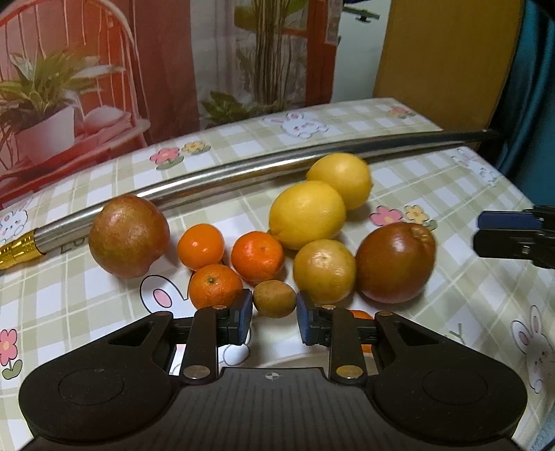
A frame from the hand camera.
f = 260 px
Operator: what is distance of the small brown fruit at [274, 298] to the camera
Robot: ~6.0 in.
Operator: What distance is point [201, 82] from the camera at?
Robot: ~18.6 in.
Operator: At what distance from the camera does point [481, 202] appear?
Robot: ~11.0 in.
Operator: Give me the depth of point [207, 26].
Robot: ~15.0 in.
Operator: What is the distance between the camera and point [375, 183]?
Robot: ~11.3 in.
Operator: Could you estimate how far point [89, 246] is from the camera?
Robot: ~6.4 in.
